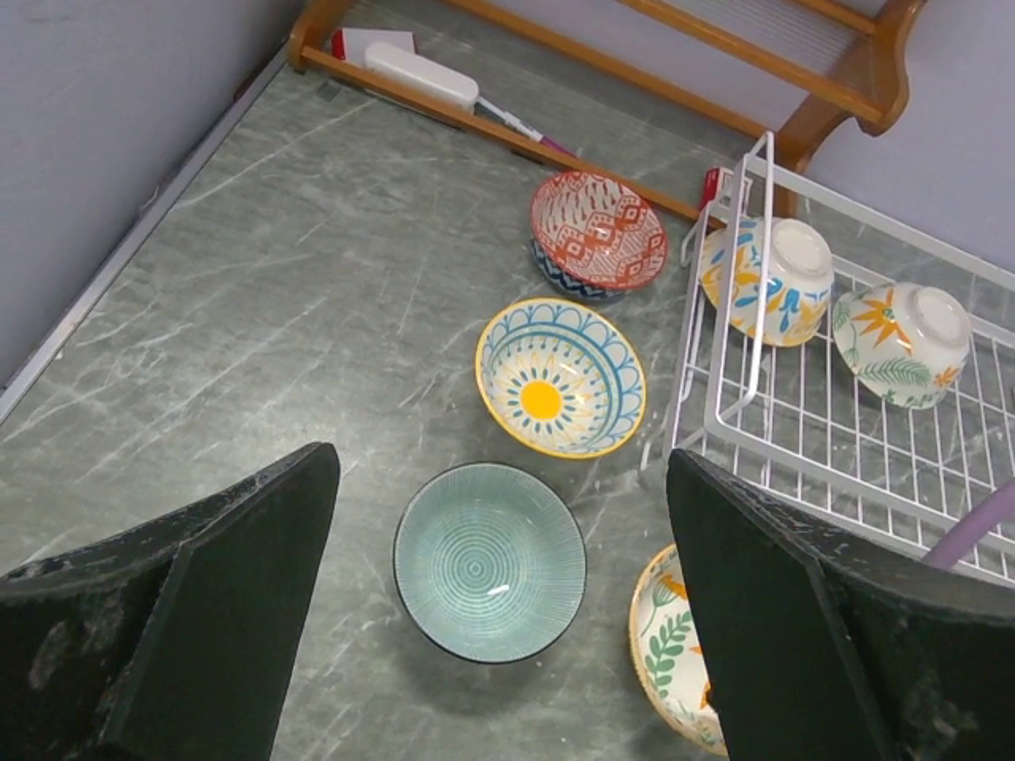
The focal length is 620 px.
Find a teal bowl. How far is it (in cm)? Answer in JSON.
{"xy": [487, 543], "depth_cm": 39.6}
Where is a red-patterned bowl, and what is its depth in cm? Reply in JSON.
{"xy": [597, 229], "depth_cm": 54.3}
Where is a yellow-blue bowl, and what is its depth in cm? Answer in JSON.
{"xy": [559, 373], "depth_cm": 47.3}
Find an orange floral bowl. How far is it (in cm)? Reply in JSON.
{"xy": [900, 333], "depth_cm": 49.3}
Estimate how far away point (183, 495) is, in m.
0.375
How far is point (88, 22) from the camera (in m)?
0.355
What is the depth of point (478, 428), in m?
0.449
